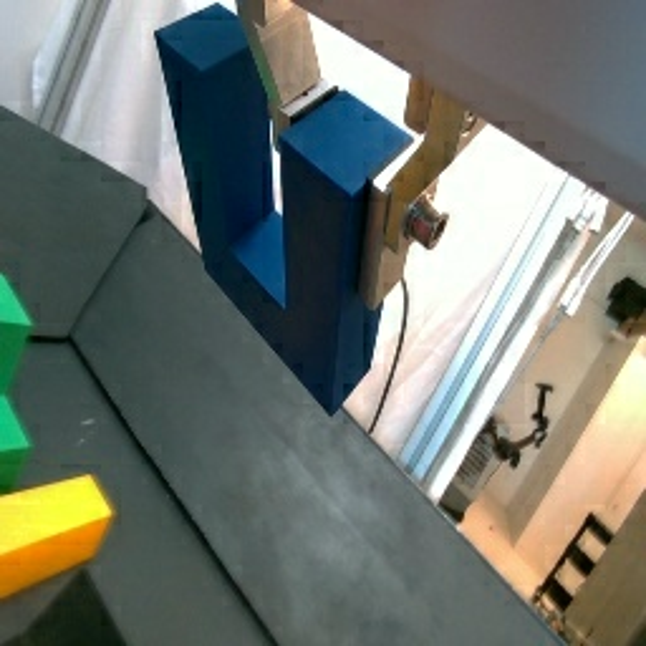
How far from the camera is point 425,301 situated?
54.9 centimetres

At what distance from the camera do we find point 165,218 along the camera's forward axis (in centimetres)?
64.8

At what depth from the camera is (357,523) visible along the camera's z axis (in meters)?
0.437

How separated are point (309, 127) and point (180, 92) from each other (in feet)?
0.211

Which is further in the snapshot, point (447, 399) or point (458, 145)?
point (447, 399)

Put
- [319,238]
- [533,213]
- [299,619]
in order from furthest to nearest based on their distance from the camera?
[533,213]
[299,619]
[319,238]

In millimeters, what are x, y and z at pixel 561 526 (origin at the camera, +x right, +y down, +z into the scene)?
(2333, 1425, 3709)

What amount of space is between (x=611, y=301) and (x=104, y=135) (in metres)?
4.991

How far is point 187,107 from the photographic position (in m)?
0.154

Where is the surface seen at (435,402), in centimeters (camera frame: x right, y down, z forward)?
(16.2, 7.8, 53.3)

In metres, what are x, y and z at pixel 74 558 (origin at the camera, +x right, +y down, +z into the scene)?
(-0.191, 0.139, 0.311)

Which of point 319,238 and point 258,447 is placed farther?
point 258,447

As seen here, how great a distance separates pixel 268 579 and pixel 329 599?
63 mm

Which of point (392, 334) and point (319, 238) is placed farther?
point (392, 334)

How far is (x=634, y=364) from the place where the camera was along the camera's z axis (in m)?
3.749

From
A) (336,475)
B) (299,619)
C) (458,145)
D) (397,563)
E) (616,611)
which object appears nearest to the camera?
(458,145)

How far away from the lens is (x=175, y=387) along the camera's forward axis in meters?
0.498

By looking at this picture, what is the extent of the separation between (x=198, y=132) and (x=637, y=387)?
15.588ft

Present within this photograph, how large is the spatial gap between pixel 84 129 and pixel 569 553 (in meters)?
3.450

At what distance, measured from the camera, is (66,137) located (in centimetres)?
80.7

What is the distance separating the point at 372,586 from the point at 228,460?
7.42 inches

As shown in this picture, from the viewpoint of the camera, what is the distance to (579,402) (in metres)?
4.052

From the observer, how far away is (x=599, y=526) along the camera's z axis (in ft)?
9.229
